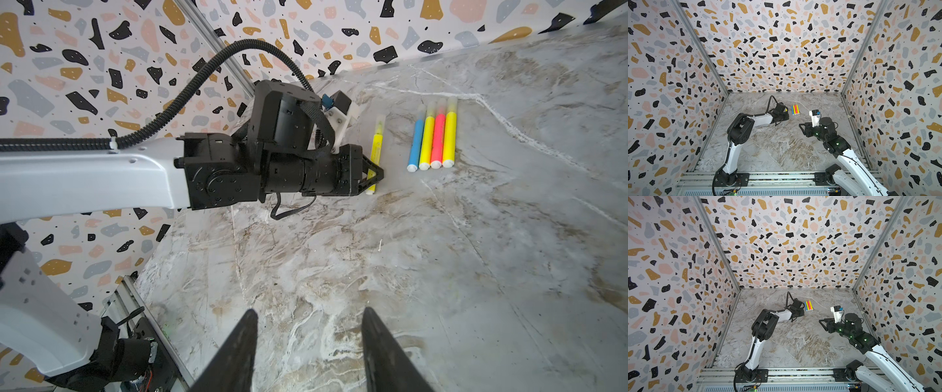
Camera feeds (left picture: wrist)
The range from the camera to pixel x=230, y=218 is 0.543 metres.
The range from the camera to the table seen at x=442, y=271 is 0.278 metres.
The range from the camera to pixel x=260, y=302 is 0.385 metres.
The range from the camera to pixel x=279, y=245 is 0.426 metres.
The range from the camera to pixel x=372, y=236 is 0.344 metres.
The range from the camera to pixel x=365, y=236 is 0.350 metres.
